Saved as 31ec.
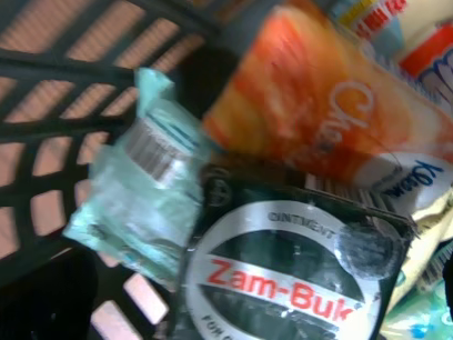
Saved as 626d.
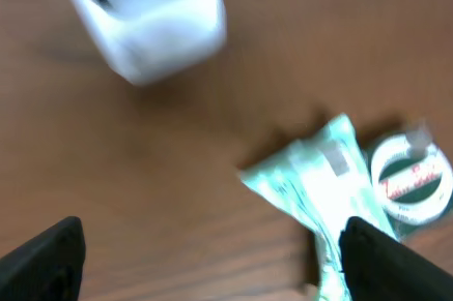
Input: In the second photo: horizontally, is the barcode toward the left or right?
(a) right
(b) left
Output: (a) right
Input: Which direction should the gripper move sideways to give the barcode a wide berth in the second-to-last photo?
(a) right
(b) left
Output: (a) right
